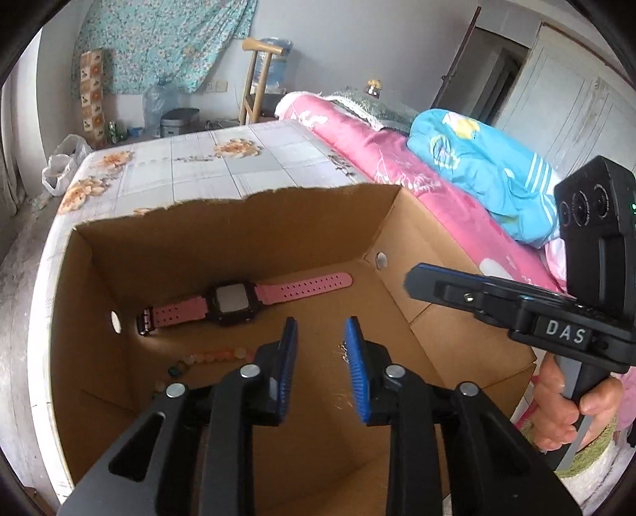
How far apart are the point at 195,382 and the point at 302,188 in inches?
7.16

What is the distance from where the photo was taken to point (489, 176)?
483mm

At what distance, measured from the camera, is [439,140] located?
0.56 m

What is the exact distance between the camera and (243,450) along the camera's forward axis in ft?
0.15

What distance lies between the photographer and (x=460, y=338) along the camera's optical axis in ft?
0.65

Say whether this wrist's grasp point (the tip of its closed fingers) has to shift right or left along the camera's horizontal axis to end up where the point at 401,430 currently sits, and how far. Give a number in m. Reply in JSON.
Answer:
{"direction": "right", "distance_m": 0.023}

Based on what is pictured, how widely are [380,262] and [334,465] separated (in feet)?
0.73

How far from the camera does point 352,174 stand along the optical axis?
0.43 metres

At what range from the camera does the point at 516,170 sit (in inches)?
19.36

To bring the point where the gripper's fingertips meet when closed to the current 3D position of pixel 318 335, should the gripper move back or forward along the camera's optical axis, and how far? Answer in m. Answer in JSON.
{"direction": "forward", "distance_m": 0.097}

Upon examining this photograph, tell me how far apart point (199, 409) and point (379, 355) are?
0.07 m

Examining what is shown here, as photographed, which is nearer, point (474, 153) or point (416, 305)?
point (416, 305)

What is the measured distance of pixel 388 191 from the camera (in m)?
0.23

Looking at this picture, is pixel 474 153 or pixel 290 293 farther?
pixel 474 153

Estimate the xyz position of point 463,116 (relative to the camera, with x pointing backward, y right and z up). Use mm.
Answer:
(-598, 488, 507)

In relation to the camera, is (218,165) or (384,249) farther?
(218,165)

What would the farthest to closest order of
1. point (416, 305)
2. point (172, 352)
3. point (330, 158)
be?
1. point (330, 158)
2. point (416, 305)
3. point (172, 352)

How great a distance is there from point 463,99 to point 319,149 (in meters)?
2.71

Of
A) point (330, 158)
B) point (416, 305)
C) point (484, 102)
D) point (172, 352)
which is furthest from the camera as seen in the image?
point (484, 102)

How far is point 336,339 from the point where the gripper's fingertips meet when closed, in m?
0.11

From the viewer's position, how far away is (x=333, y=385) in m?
0.20

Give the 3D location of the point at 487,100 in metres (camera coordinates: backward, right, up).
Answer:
(-1.779, 1.932, 1.907)

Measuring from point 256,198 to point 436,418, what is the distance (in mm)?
172

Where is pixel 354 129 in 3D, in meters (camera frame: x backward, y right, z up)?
(-0.544, 0.092, 0.348)

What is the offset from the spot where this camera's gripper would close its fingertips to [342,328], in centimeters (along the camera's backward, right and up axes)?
(-10.8, 2.4, -2.6)

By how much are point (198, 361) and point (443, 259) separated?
0.773ft

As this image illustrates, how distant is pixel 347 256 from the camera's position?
0.948ft
